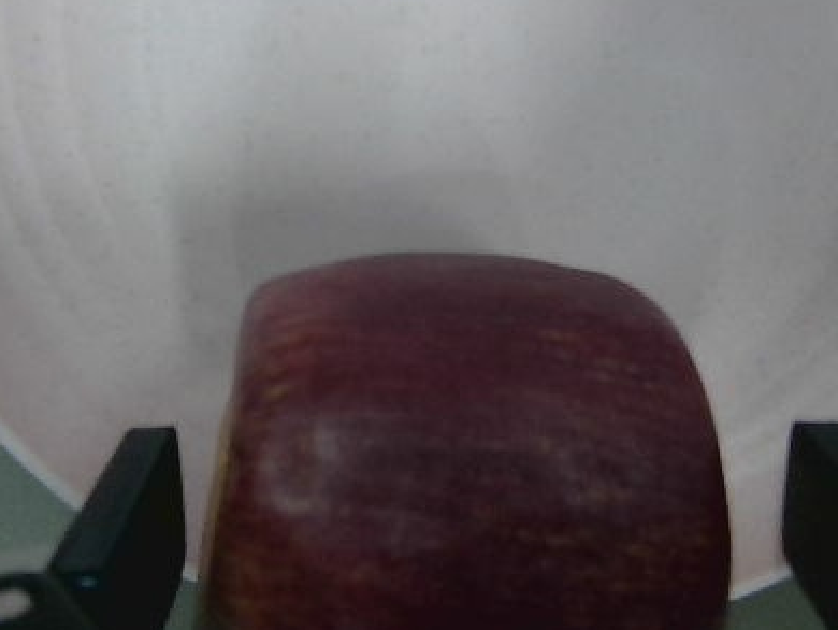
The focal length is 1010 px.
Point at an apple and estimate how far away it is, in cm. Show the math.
Position in the image: (469, 525)
Endpoints: (215, 491), (723, 491)
Size in the image = 723 − 215 = 508 px
Actual size ≈ 6.1 cm
Distance from the camera = focal length × actual size / size in the image = 1010 × 6.1 / 508 = 12.1 cm
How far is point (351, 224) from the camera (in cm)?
17.6
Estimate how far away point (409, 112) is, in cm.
17.0
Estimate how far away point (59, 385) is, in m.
0.17
